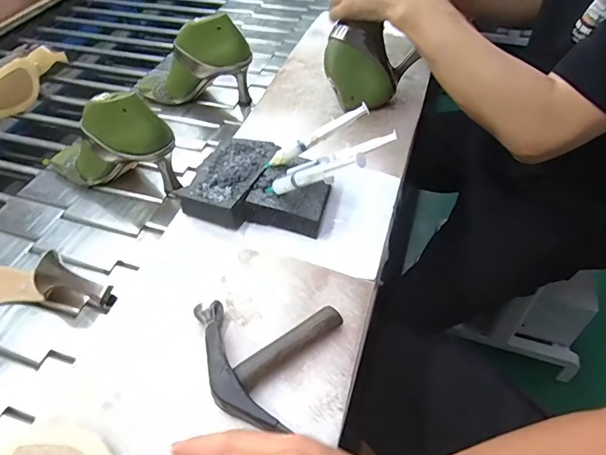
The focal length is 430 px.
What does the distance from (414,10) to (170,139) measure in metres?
0.350

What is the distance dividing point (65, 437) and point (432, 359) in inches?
16.61

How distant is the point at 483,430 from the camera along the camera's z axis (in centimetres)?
52.6

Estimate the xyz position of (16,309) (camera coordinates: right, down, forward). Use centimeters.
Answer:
(-33.7, 9.6, 50.8)

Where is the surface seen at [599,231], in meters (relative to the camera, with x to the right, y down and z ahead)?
(0.520, 0.007, 0.758)

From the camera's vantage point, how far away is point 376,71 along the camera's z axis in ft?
2.106

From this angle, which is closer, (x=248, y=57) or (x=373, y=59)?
(x=373, y=59)

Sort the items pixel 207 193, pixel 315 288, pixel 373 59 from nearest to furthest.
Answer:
pixel 315 288 → pixel 207 193 → pixel 373 59

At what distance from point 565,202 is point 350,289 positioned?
50.4 centimetres

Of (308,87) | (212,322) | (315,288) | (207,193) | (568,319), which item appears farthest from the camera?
(568,319)

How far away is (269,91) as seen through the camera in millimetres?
746

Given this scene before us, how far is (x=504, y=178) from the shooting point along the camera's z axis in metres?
0.766

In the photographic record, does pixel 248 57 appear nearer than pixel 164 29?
Yes

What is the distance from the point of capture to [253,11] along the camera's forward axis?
108.1cm

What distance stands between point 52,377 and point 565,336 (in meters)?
1.069

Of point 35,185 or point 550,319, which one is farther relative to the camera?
point 550,319

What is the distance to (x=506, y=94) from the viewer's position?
520 millimetres

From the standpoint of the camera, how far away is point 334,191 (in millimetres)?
544

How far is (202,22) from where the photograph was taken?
0.681 m

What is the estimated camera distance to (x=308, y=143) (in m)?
0.524

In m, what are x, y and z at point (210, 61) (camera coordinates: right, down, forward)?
(-0.154, -0.277, 0.722)

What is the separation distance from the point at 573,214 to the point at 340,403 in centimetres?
60.3

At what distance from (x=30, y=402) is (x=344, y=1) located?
60.2cm
